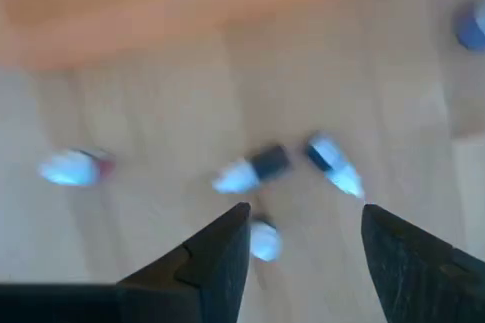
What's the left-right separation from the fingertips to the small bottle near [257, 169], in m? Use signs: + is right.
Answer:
-0.02
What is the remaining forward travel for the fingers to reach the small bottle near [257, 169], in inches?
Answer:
3
